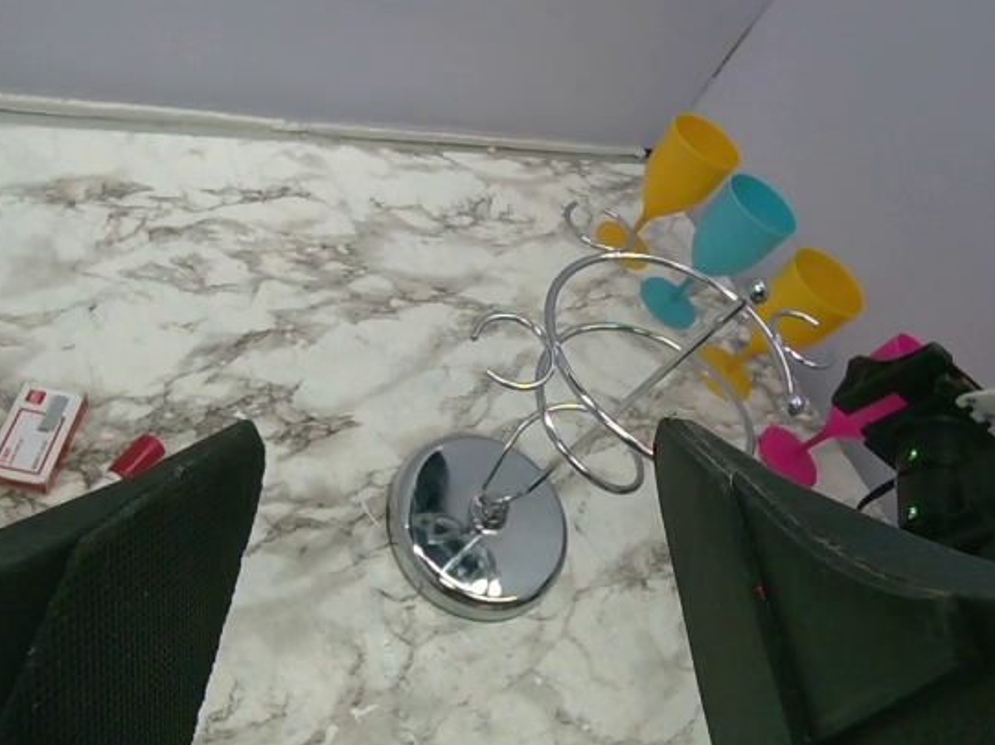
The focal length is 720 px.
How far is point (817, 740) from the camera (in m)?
0.080
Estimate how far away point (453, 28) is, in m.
0.743
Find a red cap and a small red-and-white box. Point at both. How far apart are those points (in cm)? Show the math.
Red cap: at (149, 446), depth ≈ 47.1 cm
Small red-and-white box: at (35, 436), depth ≈ 44.7 cm
Gap across the image ≈ 6.2 cm
Depth gap = 47.1 - 44.7 = 2.4 cm
Distance = √(gap across the image² + depth gap²) = √(6.2² + 2.4²) = 6.6 cm
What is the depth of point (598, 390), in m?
0.707
